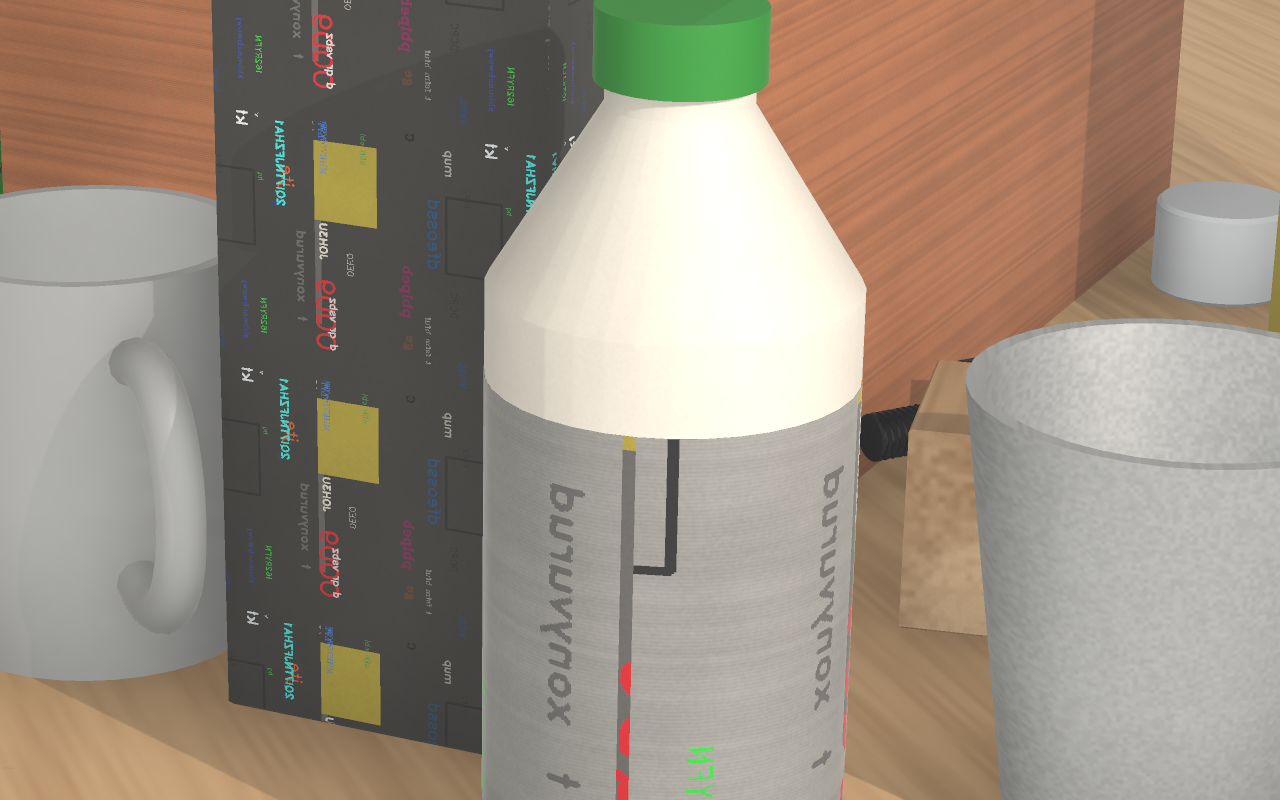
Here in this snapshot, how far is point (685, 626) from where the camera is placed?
22.53 inches

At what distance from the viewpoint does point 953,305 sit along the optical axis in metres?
0.847

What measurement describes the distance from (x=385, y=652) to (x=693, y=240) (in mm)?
145

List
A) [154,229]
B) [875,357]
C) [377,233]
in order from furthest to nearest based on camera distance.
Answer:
[875,357] → [154,229] → [377,233]

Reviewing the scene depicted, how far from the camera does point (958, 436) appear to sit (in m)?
0.709

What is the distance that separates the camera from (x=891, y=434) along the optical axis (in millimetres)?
790

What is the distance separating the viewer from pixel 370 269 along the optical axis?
63.9 centimetres

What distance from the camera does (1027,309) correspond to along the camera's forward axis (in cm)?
90.0

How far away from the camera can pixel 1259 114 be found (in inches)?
44.17

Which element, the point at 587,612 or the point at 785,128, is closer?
the point at 587,612

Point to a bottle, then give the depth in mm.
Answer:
(671, 442), 560 mm

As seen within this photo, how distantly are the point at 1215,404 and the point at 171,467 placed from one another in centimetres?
20.1

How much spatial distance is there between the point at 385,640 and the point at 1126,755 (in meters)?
0.151

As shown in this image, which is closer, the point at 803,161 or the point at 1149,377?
the point at 1149,377

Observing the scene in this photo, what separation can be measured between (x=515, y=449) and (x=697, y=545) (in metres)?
0.036

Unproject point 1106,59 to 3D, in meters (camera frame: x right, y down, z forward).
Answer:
(0.128, -0.093, 0.924)

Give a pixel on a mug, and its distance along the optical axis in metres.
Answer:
(102,429), 0.675 metres

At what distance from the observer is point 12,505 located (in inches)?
26.87

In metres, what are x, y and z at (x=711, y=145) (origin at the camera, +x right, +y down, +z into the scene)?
(0.012, -0.042, 0.562)
